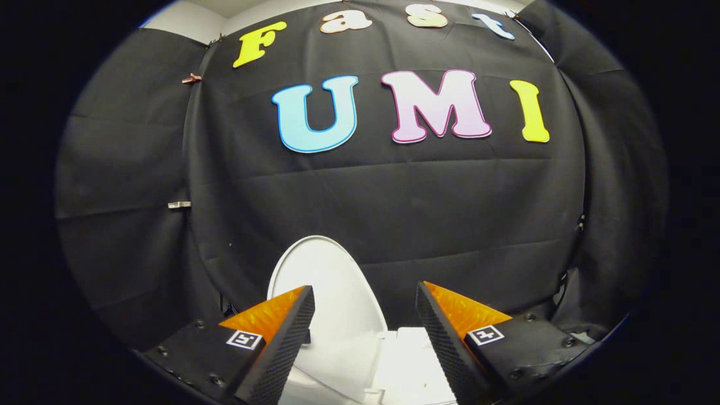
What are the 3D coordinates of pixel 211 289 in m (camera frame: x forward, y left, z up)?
(0.827, 0.787, -0.527)

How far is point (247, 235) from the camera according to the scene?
755mm

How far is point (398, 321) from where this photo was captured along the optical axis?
73.5 centimetres

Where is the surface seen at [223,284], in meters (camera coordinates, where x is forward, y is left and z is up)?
(0.802, 0.663, -0.458)

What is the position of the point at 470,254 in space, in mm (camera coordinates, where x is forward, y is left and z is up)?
(661, -389, -215)

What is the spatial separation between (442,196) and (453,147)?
18.8 cm

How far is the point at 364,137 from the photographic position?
2.147ft

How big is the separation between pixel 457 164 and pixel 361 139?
12.81 inches

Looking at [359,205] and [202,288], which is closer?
[359,205]

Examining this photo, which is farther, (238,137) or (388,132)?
(238,137)

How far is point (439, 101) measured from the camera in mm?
604

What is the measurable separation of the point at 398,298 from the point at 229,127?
1027 millimetres

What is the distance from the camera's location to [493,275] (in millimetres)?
660

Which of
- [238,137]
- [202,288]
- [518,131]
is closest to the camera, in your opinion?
[518,131]

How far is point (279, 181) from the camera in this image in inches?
27.82

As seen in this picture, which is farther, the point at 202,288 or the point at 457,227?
the point at 202,288

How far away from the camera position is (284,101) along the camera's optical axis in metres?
0.67

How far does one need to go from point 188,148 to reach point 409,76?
101.6cm

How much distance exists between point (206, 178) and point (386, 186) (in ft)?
2.50

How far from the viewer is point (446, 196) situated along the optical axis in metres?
0.65

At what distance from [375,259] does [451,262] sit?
27.1cm

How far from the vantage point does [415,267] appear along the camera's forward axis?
2.268 feet

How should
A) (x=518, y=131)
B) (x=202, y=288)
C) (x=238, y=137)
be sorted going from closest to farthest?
(x=518, y=131) < (x=238, y=137) < (x=202, y=288)
